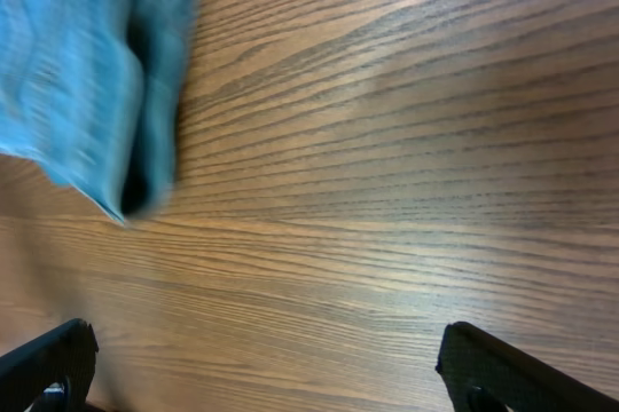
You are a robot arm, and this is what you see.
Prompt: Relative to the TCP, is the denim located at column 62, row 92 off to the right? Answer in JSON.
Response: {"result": false}

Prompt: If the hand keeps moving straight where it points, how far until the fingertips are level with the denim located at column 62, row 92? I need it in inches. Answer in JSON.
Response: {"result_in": 8.2}

